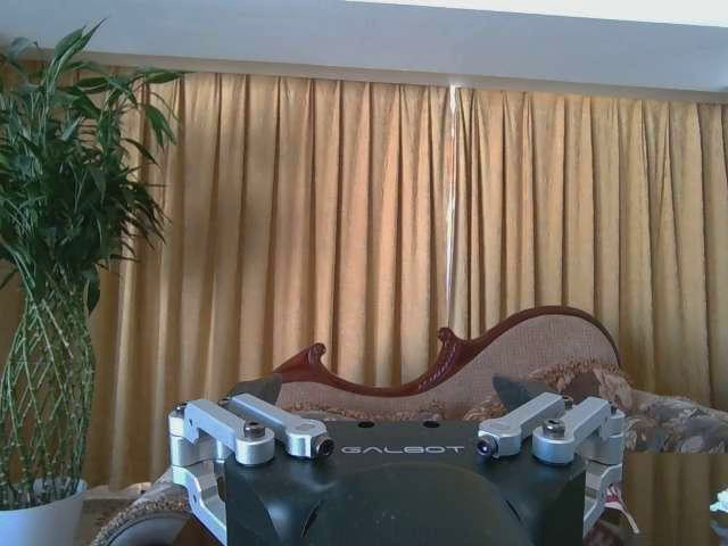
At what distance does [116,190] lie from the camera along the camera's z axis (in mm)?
1769

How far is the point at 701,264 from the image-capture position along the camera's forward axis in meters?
2.666

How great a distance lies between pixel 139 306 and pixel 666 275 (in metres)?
3.055

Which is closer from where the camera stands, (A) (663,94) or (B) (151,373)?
(B) (151,373)

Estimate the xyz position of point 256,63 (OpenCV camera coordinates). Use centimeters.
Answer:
(-59.2, -117.3, 242.8)

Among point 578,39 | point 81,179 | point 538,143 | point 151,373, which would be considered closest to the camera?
point 81,179

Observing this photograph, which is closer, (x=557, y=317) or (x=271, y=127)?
(x=557, y=317)

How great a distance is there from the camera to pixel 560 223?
265.9cm

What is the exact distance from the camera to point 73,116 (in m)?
1.891

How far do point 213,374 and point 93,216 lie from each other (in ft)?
3.532

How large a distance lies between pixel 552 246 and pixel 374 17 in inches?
62.91

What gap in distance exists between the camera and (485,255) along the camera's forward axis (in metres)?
2.605

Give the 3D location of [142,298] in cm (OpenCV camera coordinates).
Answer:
(-120.4, 10.7, 241.9)

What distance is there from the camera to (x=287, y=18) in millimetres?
1898

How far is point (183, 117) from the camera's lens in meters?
2.489

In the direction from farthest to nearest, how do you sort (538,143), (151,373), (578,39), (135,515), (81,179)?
(538,143)
(151,373)
(578,39)
(81,179)
(135,515)

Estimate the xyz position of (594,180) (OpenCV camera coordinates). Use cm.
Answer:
(138.4, -59.5, 269.6)

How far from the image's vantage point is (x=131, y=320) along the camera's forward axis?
2390 millimetres

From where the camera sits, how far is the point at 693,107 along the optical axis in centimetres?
277.6

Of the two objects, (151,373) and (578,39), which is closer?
(578,39)

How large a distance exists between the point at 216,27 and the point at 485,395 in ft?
6.517

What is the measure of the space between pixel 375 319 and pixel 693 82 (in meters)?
2.102

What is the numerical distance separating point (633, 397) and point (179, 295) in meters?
2.204
